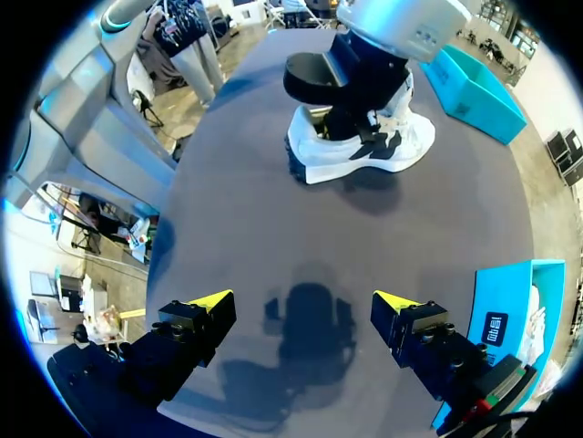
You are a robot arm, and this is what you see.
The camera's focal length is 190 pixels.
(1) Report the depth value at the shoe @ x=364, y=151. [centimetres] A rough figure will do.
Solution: 26
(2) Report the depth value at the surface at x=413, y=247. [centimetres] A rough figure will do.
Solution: 27
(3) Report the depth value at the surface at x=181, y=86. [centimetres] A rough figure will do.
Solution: 170
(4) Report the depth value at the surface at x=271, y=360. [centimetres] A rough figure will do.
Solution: 24
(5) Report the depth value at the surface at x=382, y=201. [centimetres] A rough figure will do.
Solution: 30
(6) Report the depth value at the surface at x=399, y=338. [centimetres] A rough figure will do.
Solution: 7
